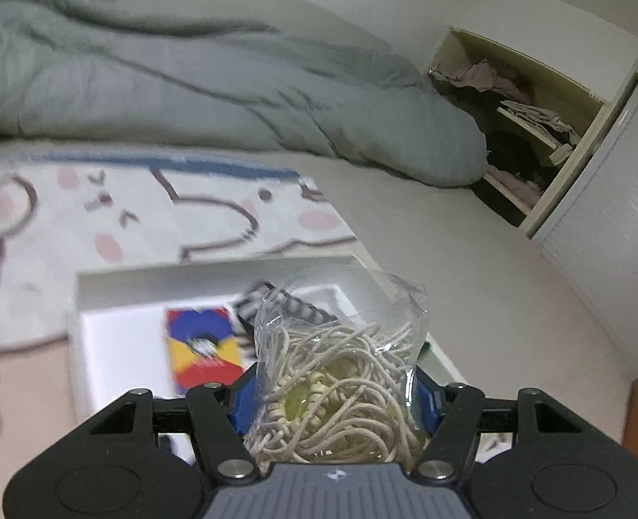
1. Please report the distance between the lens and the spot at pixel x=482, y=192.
About 47.6 inches from the camera.
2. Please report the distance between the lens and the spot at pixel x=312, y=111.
About 29.0 inches from the camera.
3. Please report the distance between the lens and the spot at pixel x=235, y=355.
About 10.6 inches from the camera.
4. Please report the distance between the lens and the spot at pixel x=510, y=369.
About 18.2 inches from the camera.
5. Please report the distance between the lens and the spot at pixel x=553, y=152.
About 36.4 inches from the camera.
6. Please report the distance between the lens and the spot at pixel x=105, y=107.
About 18.6 inches from the camera.
